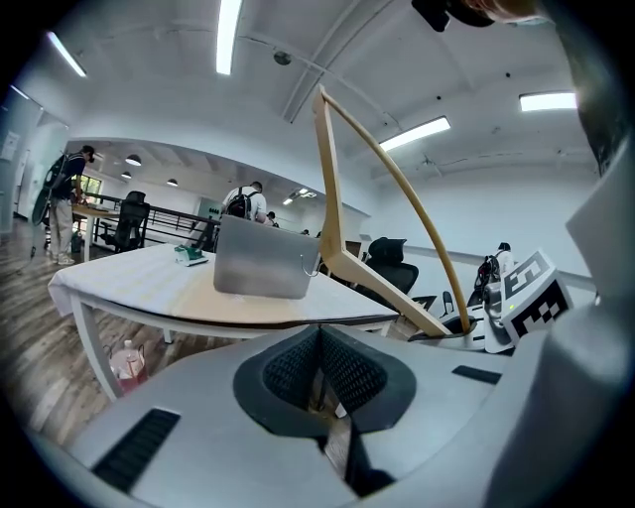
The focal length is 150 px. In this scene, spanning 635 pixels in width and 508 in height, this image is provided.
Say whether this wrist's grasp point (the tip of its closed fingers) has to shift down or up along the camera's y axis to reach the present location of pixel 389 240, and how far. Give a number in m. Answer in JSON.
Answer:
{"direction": "up", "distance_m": 0.160}

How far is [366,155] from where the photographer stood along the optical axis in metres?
3.241

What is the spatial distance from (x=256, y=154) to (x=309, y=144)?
1.251 meters

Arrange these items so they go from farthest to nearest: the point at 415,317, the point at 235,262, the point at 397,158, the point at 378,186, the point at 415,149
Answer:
the point at 378,186
the point at 397,158
the point at 415,149
the point at 235,262
the point at 415,317

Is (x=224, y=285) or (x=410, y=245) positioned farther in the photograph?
(x=410, y=245)

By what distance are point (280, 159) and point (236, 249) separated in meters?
3.228

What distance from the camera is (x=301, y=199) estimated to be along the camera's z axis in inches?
238.44

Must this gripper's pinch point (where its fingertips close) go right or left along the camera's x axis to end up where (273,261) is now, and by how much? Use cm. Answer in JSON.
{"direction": "left", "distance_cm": 15.9}

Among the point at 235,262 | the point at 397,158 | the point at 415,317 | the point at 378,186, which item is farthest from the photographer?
the point at 378,186

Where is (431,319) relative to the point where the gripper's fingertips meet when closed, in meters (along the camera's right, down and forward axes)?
(0.148, 0.037, 0.056)

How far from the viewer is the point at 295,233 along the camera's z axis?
0.518 metres

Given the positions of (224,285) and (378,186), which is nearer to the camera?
(224,285)

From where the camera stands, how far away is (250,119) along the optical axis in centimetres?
240.6

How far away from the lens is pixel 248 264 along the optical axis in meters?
0.476

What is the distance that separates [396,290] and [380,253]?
3.651 ft

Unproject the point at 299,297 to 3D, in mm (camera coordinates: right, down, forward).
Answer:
(-72, 178, 599)

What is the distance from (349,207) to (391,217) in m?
1.156

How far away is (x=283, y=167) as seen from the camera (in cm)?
296.0

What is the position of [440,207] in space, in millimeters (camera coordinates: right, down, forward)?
(2700, -1008, 2675)

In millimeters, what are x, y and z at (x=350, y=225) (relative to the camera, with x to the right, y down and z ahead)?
(1146, -948, 4952)

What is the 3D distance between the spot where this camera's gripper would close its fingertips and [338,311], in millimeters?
514

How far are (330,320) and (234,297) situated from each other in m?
0.345

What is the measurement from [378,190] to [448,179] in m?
2.020

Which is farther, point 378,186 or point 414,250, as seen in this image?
point 378,186

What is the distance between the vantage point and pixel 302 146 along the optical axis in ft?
9.903

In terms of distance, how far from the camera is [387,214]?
3836 mm

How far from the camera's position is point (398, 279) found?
1.023m
